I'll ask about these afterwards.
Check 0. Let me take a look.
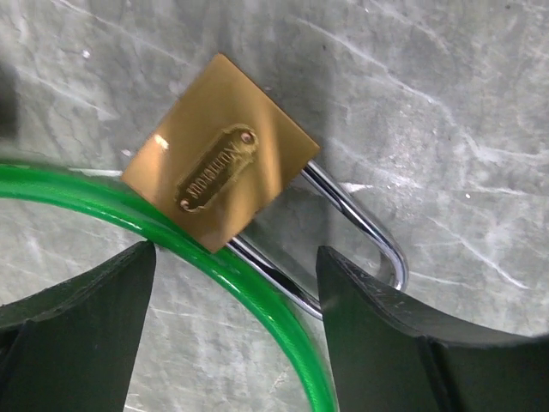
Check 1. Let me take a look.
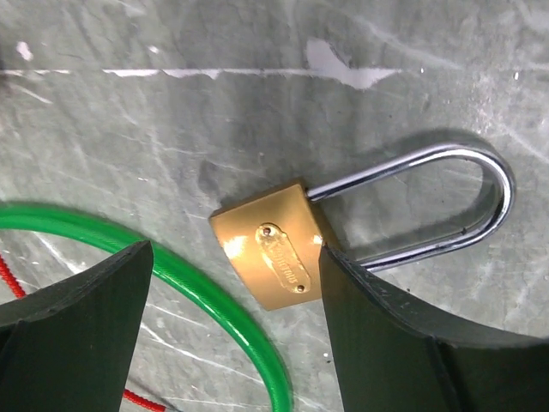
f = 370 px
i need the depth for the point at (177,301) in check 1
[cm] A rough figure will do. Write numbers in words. twenty-one centimetres
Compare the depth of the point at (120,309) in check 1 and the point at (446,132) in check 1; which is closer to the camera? the point at (120,309) in check 1
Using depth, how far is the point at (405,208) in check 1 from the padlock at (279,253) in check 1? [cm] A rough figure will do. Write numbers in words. six centimetres
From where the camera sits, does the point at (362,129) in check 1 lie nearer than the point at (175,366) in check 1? yes
